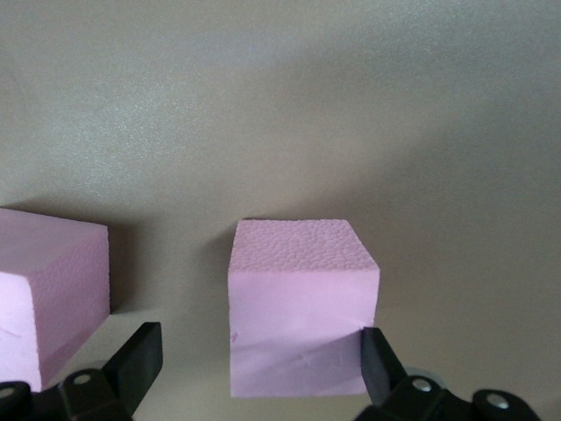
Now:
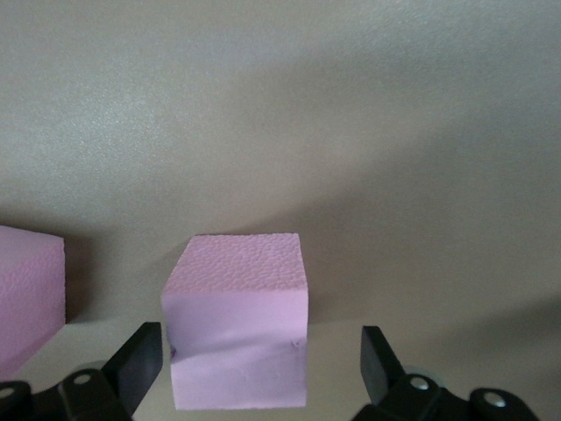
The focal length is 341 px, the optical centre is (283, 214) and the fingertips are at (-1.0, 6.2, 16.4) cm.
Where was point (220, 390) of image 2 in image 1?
[279, 377]
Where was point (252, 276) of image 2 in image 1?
[317, 257]
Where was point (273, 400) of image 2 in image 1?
[332, 387]
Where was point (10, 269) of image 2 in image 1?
[58, 259]
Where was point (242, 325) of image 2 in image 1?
[310, 306]
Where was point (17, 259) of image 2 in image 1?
[63, 248]
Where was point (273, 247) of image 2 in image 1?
[326, 232]
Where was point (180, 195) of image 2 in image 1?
[223, 177]
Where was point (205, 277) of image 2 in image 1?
[269, 258]
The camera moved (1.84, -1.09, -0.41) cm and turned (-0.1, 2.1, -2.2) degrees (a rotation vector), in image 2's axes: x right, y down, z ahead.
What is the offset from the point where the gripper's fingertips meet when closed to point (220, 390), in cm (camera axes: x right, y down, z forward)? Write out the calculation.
In image 1: (279, 377)
Lens distortion: small
Corrected for the turn = (279, 377) rotated by (0.1, -2.1, 2.2) degrees = (260, 376)
Shift in x = 260 - 220 = 40 px
Pixels from centre = 260 - 283 = -23 px
Depth = (focal length * move right - pixels from centre * move ahead) / shift = (341 * 1.84 - (-23) * (-0.41)) / 40 = (627.44 - 9.43) / 40 = 618.01 / 40 = 15.5 cm
Right of the camera = (x - centre x) * depth / focal length = (220 - 283) * 15.5 / 341 = -2.9 cm
Down from the camera = (y - centre y) * depth / focal length = (390 - 214) * 15.5 / 341 = 8.0 cm
Offset = (right, down, depth) - fingertips = (-2.9, 8.0, 15.5) - (-1.0, 6.2, 16.4) = (-1.9, 1.8, -0.9) cm
Would closing now pinch that exact spot? maybe
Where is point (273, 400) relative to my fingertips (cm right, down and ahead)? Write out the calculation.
In image 1: (332, 387)
Lens distortion: small
Corrected for the turn = (332, 387) rotated by (0.1, -2.1, 2.2) degrees = (313, 387)
Shift in x = 313 - 273 = 40 px
Pixels from centre = 313 - 283 = 30 px
Depth = (focal length * move right - pixels from centre * move ahead) / shift = (341 * 1.84 - 30 * (-0.41)) / 40 = (627.44 - (-12.3)) / 40 = 639.74 / 40 = 16.0 cm
Right of the camera = (x - centre x) * depth / focal length = (273 - 283) * 16.0 / 341 = -0.5 cm
Down from the camera = (y - centre y) * depth / focal length = (400 - 214) * 16.0 / 341 = 8.7 cm
Offset = (right, down, depth) - fingertips = (-0.5, 8.7, 16.0) - (-1.0, 6.2, 16.4) = (0.5, 2.5, -0.4) cm
Would closing now pinch that exact spot? no
